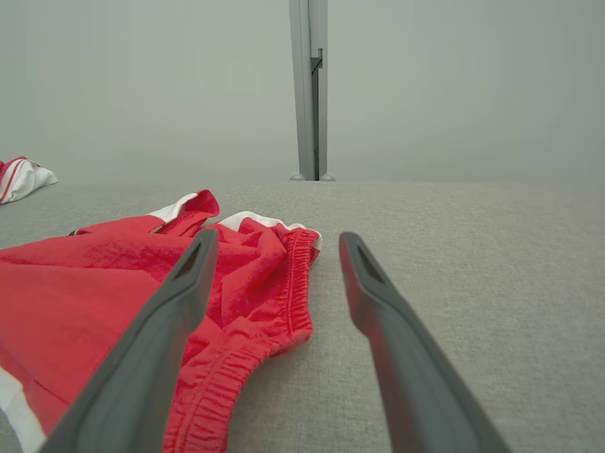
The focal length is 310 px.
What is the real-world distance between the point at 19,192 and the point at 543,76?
0.884 m

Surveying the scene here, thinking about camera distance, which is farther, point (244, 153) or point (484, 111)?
point (244, 153)

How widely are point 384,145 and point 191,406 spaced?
62.6 cm

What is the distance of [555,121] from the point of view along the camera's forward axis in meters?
0.580

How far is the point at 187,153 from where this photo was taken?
0.725 meters

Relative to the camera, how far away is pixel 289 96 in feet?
2.060

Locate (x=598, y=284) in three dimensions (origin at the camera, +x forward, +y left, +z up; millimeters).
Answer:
(233, -218, -43)

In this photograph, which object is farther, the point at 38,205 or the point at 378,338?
the point at 38,205

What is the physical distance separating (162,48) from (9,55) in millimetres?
420

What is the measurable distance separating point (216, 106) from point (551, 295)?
646mm

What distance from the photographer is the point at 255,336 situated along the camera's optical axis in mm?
160

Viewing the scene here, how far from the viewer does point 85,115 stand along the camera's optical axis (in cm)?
71.4

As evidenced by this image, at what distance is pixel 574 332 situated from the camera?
0.652ft

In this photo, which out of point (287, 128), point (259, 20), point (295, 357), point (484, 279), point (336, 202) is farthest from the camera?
point (287, 128)

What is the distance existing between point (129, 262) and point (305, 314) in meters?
0.134

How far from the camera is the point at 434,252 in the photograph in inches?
10.53

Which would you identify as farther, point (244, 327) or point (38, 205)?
point (38, 205)

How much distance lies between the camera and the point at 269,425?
0.159 m

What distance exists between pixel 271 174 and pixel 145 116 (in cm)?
32.6

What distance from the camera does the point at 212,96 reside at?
64.8 centimetres

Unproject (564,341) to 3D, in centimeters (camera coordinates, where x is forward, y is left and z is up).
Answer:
(19.3, -16.0, -7.0)

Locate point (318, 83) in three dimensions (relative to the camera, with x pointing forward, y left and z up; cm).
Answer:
(61.4, -3.1, 28.5)

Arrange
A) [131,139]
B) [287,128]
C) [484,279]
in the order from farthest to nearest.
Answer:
[131,139] > [287,128] > [484,279]
